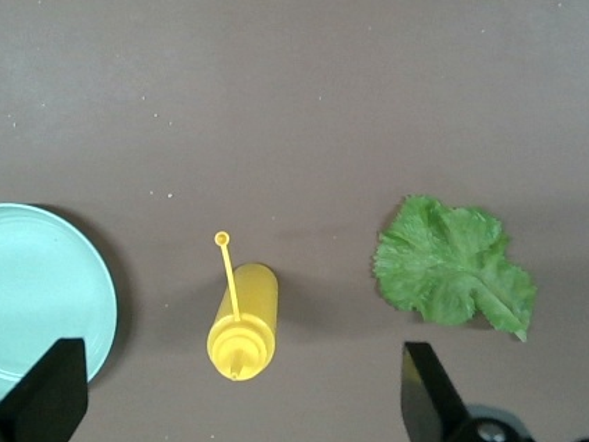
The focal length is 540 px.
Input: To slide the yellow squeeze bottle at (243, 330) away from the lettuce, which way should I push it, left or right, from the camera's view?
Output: left
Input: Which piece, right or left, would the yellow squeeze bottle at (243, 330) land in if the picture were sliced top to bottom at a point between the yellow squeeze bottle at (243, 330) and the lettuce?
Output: left
